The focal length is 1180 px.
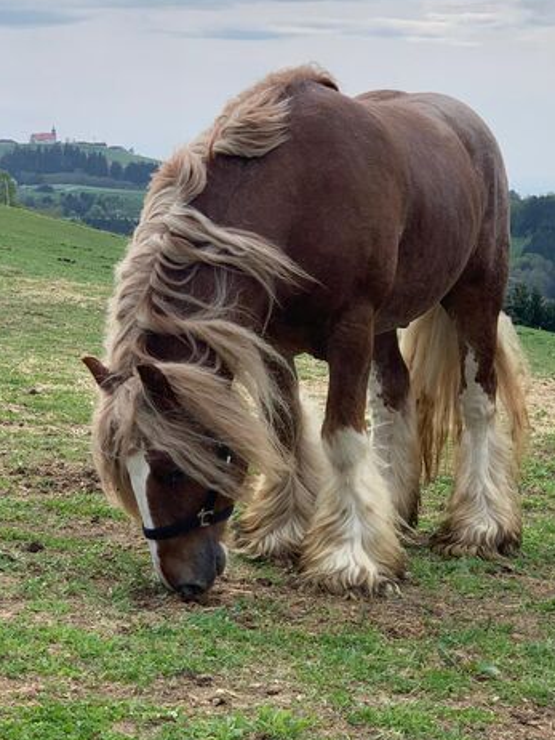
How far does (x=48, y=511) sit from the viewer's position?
6642 millimetres

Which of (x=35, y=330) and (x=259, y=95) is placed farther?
(x=35, y=330)

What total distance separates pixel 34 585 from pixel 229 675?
4.13 feet

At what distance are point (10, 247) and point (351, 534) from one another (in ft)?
82.7

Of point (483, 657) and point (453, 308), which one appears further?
point (453, 308)

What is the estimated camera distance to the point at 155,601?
17.1 ft

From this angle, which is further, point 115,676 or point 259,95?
point 259,95

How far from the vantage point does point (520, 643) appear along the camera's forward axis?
5.15 m

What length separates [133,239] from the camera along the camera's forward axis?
5349 millimetres

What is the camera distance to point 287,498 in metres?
6.33

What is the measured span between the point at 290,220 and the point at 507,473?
2630mm

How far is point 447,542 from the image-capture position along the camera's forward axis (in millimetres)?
6938

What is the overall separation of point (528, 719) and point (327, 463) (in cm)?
200

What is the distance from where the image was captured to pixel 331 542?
5773 mm

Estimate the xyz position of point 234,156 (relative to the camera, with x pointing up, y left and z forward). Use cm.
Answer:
(98, 20, 543)

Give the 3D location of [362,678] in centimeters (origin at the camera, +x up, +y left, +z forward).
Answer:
(-118, -32, 452)

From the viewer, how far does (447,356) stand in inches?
292

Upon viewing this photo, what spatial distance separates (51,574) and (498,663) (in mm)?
2054

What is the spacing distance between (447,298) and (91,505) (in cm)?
249

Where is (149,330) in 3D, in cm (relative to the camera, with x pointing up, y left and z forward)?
(17, 54, 504)

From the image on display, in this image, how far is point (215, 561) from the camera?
203 inches

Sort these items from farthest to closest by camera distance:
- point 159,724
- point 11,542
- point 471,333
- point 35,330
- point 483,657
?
point 35,330
point 471,333
point 11,542
point 483,657
point 159,724

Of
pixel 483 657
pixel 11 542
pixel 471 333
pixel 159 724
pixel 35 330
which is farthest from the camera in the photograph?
pixel 35 330
